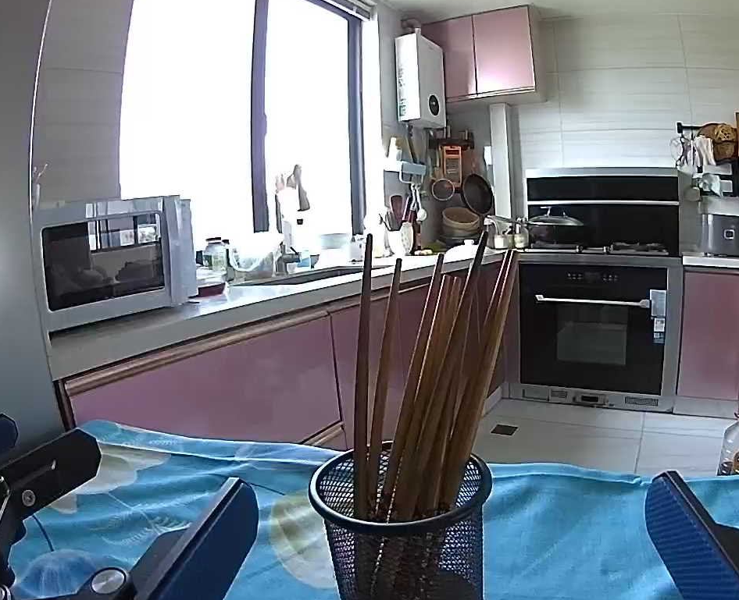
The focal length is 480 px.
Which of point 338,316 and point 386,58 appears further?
point 386,58

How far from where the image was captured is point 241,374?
3.290 feet

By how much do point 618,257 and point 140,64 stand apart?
2186 millimetres

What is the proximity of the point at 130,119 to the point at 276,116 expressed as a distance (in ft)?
2.571

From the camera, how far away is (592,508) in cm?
31.1

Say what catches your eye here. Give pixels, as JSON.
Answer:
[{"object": "black mesh holder", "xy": [408, 559]}]

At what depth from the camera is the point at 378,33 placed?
7.924 feet

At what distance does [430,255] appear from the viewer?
8.119 ft

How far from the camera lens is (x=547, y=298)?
2.266 meters

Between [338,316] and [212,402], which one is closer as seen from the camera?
[212,402]

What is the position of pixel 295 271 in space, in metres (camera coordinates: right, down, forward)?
(-0.290, -0.115, 1.864)

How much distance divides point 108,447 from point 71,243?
547mm

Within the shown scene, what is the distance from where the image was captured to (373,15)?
2388mm

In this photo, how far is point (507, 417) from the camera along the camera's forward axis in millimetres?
2237

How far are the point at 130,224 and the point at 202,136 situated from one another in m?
0.897

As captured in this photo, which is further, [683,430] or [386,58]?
[386,58]

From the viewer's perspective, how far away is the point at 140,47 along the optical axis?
137.8 centimetres

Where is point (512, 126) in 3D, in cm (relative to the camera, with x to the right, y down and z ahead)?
(85.8, -110.6, 277.5)
